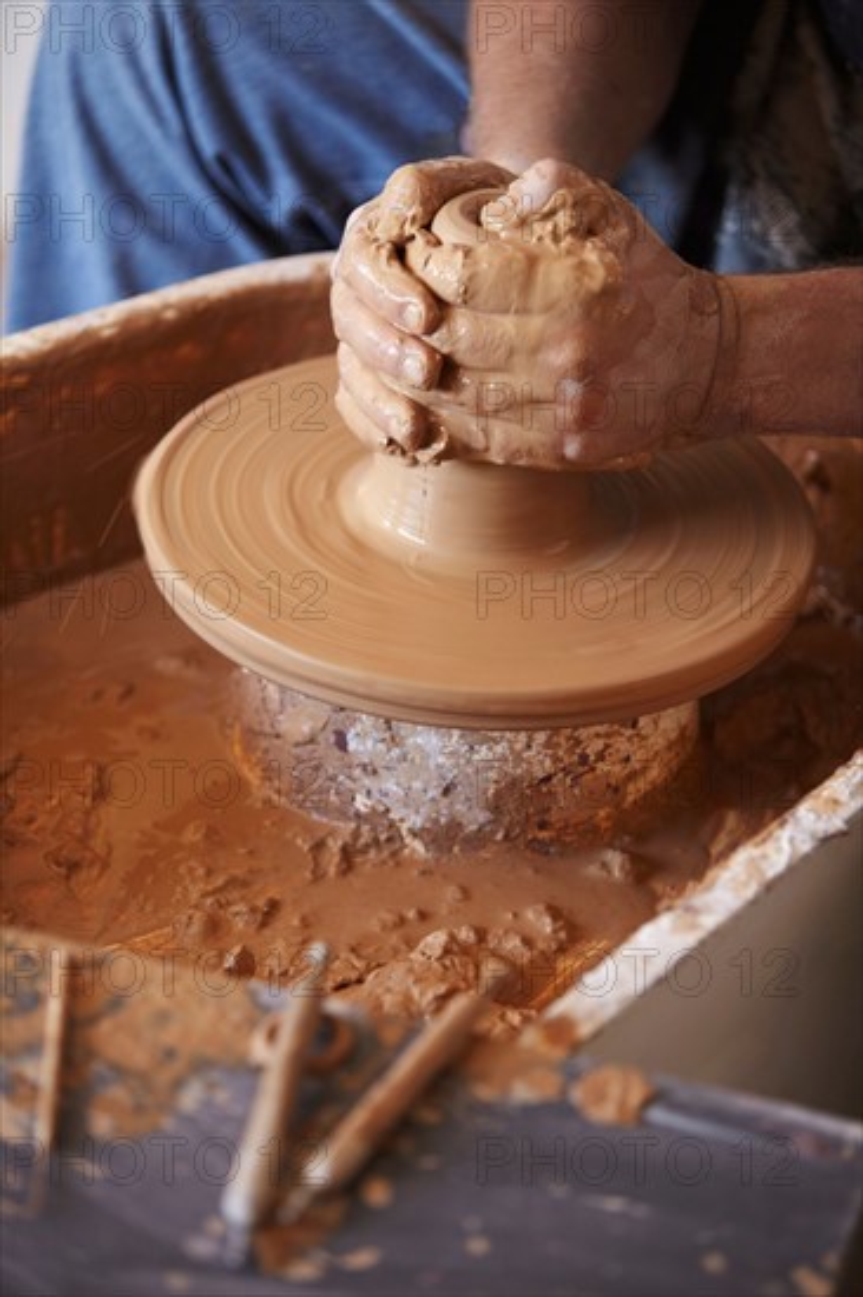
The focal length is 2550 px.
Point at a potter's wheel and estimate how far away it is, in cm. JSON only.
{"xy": [460, 576], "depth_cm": 112.3}
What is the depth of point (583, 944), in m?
1.146
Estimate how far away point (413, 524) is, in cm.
113.3
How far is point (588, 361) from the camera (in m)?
1.033
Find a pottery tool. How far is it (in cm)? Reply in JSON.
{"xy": [272, 1111], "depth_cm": 81.3}
